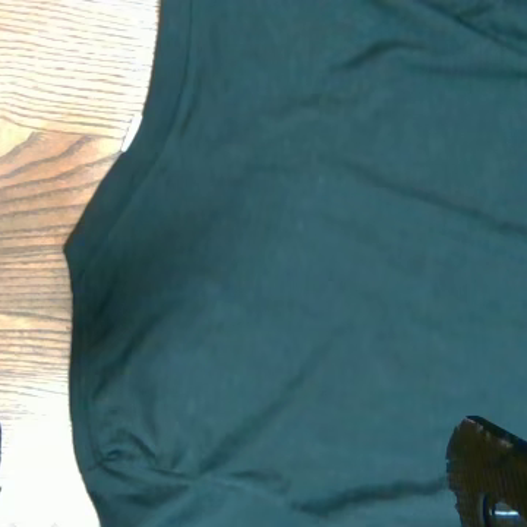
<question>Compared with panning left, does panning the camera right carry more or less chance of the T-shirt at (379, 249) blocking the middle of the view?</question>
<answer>More</answer>
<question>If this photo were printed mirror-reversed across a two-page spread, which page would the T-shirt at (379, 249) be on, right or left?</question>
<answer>Left</answer>
